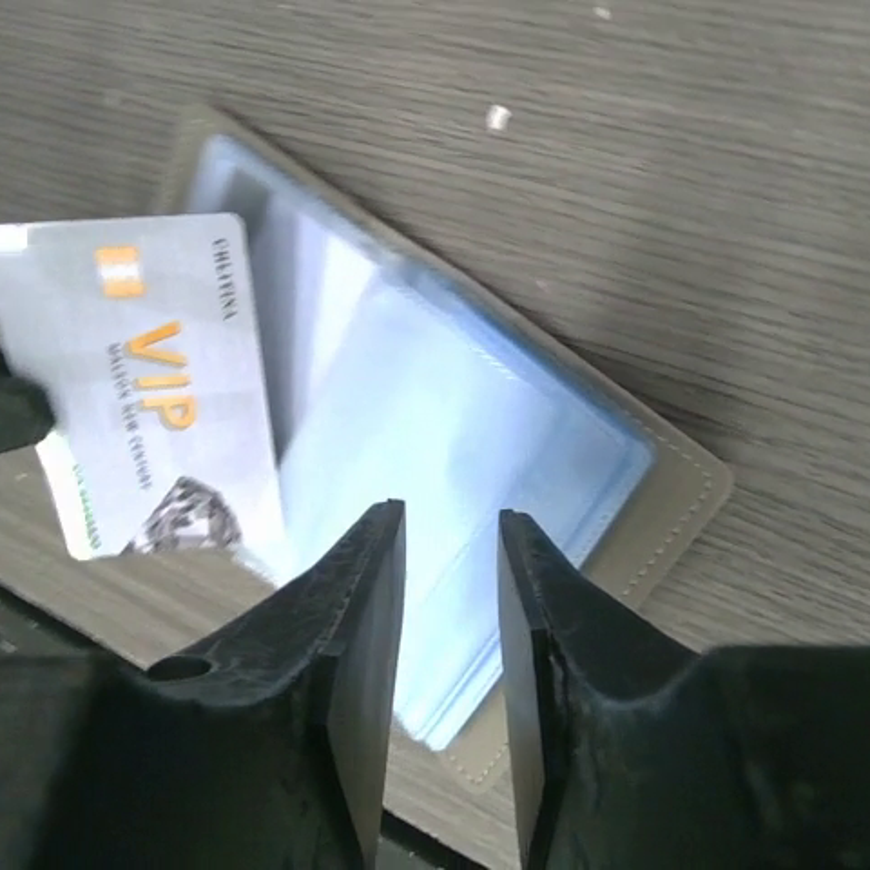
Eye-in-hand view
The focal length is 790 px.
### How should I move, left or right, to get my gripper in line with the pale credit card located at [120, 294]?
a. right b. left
b

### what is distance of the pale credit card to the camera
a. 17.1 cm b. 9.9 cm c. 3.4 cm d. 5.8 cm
a

